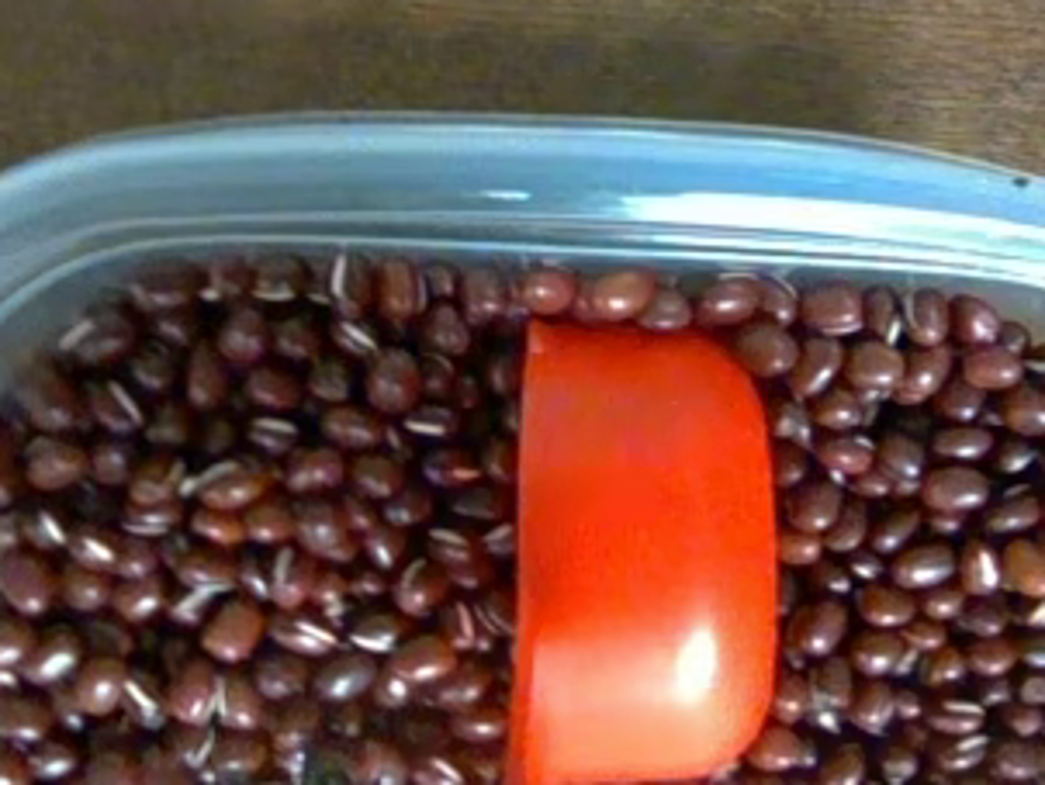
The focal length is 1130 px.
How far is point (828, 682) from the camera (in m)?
0.141
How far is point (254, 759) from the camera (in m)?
0.133
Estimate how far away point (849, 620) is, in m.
0.143
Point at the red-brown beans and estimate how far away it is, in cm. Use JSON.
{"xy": [237, 599], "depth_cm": 13.1}
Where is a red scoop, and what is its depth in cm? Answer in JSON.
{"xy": [645, 565], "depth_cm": 11.8}
